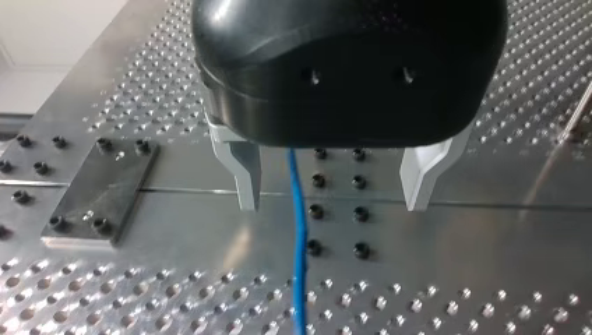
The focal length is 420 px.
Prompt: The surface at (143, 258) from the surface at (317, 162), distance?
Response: 141 mm

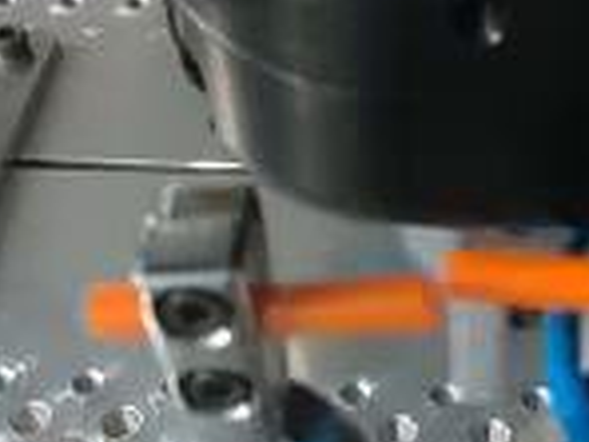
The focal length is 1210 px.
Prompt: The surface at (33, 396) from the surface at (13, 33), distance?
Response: 121 mm

